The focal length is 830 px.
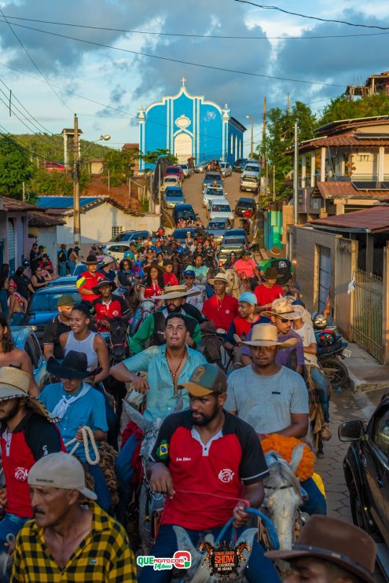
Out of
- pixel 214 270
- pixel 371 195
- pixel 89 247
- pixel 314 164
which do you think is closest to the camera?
pixel 214 270

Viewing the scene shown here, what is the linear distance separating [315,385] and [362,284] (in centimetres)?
792

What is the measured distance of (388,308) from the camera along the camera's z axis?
1463cm

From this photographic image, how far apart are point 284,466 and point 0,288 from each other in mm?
12241

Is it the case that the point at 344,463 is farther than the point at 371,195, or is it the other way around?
the point at 371,195

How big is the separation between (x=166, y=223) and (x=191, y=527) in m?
58.8

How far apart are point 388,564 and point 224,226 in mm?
46476

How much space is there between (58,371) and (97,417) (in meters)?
0.46

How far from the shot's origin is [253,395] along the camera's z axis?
243 inches

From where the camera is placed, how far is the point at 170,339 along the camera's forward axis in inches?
268

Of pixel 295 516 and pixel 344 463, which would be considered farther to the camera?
pixel 344 463

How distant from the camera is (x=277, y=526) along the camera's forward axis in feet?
16.7

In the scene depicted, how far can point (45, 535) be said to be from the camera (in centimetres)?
366

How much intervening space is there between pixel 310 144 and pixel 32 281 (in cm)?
2223

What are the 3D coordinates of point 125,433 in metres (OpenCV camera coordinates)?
(-0.59, 1.21, 7.02)

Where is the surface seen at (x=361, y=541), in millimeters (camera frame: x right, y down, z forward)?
(577, 863, 2846)

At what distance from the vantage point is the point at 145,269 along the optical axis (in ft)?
50.5

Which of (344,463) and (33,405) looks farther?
(344,463)

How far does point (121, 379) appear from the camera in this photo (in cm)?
708

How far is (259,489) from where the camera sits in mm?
4723

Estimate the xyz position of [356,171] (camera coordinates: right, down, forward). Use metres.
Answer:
(7.57, -5.60, 38.56)

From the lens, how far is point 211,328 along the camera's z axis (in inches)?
410

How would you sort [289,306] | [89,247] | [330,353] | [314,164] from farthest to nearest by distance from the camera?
1. [89,247]
2. [314,164]
3. [330,353]
4. [289,306]
